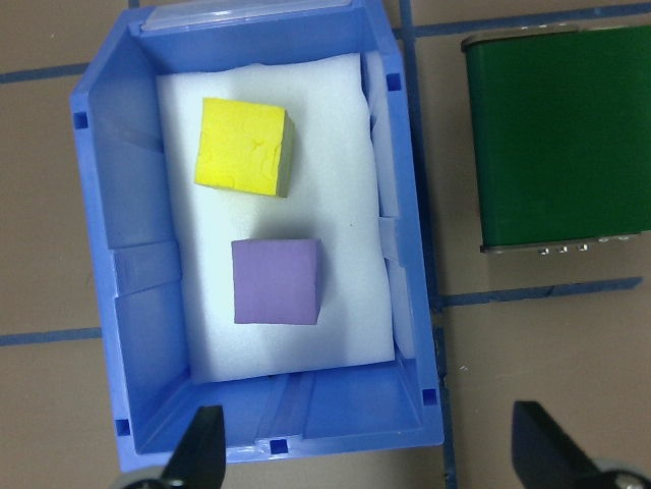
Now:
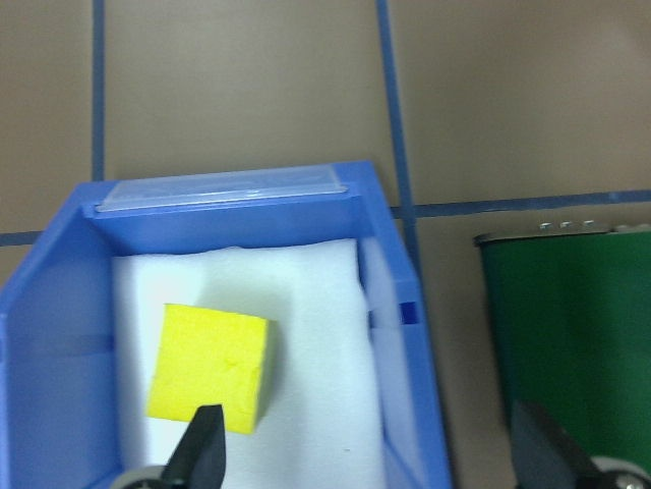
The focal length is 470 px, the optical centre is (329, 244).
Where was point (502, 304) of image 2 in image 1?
[480, 98]
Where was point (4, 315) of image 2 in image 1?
[86, 93]
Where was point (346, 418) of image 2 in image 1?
[351, 201]
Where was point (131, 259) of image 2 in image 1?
[172, 77]
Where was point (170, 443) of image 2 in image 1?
[215, 222]
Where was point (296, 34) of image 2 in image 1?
out of view
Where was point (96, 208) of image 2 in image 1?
[140, 27]
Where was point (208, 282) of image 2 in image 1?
[235, 95]
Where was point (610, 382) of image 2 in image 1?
[565, 160]
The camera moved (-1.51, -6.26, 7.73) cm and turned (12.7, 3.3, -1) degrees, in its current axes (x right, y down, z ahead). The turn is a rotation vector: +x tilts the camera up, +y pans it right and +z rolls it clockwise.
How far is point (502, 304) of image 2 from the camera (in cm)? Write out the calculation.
In image 1: (480, 98)
Lens distortion: small
Without the rotation = (480, 98) rotated by (-12.7, -3.3, 1) degrees = (447, 210)
Disparity in y = 210 − 304 = -94 px
Pixels from centre = 210 − 244 = -34 px
Depth = (focal length × move down − pixels from centre × move ahead) / disparity = (470 × (-6.26) − (-34) × 7.73) / (-94) = (-2942.2 − (-262.82)) / (-94) = -2679.38 / (-94) = 28.5 cm
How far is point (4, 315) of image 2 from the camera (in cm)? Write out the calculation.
In image 1: (86, 93)
Lens distortion: small
Without the rotation = (86, 93) rotated by (-12.7, -3.3, 1) degrees = (65, 195)
Disparity in y = 195 − 315 = -120 px
Pixels from centre = 195 − 244 = -49 px
Depth = (focal length × move down − pixels from centre × move ahead) / disparity = (470 × (-6.26) − (-49) × 7.73) / (-120) = (-2942.2 − (-378.77)) / (-120) = -2563.43 / (-120) = 21.4 cm
